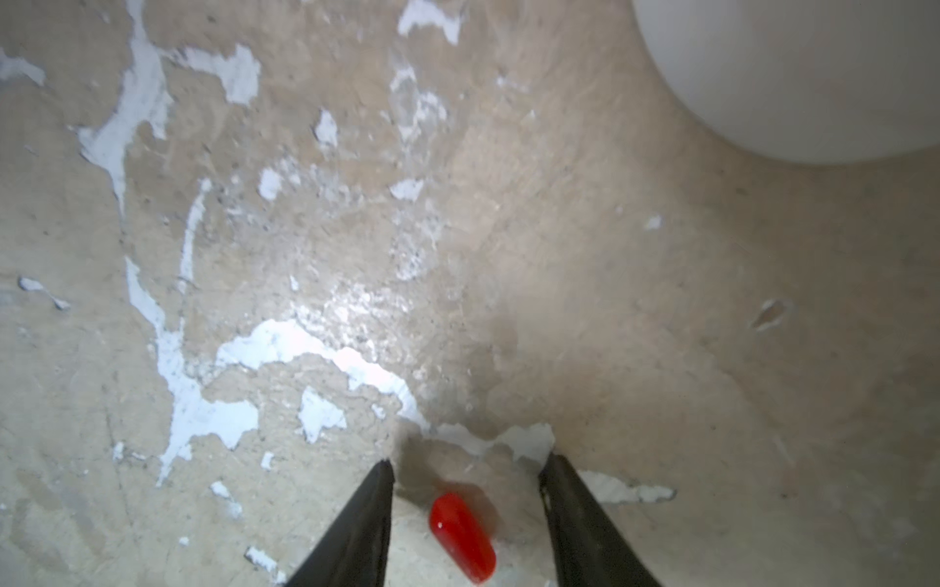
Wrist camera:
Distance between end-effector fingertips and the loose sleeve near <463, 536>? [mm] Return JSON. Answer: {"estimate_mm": 15}
